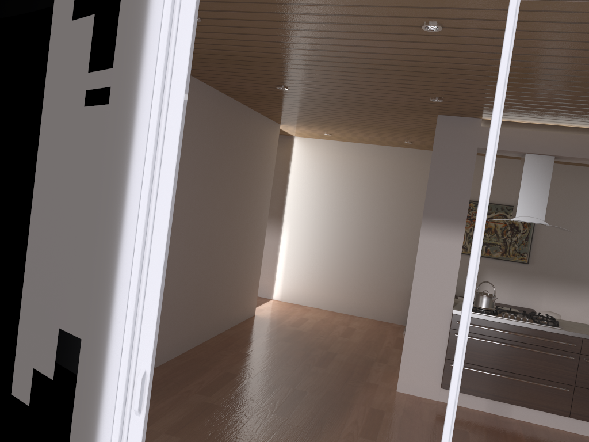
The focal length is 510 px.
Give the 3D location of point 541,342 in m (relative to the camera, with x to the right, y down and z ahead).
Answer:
(2.20, 1.08, 4.55)

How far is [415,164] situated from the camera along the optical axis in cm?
777

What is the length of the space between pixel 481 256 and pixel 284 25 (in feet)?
18.6

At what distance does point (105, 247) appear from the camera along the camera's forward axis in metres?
1.86

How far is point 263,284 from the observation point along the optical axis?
8.48 meters

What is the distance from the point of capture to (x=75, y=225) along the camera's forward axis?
1.90 meters

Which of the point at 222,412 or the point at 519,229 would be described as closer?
the point at 222,412

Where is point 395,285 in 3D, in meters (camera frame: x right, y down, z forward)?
(1.56, 0.99, 7.87)

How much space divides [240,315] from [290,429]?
2.91 meters

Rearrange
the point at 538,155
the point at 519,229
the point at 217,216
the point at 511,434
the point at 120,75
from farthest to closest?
the point at 519,229, the point at 217,216, the point at 538,155, the point at 511,434, the point at 120,75

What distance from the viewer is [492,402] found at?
15.5ft

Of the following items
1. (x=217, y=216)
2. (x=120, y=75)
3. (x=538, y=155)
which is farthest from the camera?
(x=217, y=216)

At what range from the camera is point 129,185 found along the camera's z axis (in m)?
1.83

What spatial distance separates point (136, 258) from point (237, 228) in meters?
4.32

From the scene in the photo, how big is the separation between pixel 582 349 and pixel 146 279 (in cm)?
411

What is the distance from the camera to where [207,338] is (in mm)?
5769

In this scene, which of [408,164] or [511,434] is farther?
[408,164]

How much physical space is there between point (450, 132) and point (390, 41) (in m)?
2.14

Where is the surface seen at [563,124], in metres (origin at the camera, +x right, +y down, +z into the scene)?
(2.37, -0.85, 4.48)

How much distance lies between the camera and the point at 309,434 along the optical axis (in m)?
3.83

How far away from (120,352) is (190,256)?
3.25m

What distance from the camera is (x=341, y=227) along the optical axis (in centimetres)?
810

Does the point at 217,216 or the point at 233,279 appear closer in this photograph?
the point at 217,216
